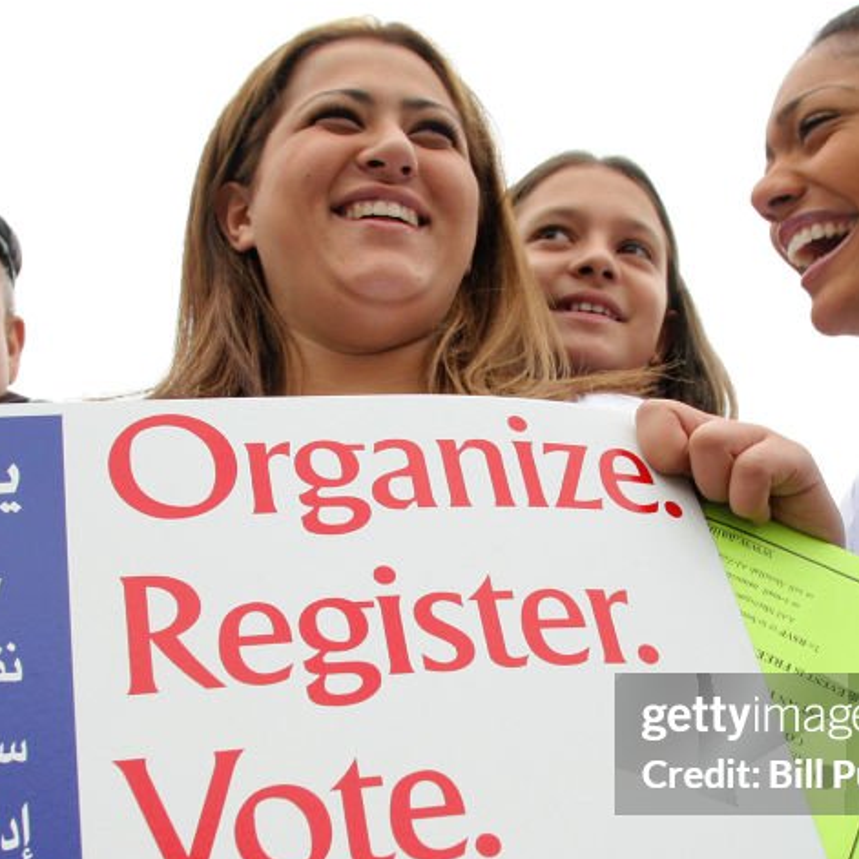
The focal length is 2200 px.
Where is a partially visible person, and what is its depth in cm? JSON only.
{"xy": [617, 278], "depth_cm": 195.4}
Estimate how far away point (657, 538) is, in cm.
111.6
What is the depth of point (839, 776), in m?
1.056
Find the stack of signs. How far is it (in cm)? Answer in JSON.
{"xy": [172, 754], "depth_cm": 103.0}
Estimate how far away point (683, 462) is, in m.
1.138
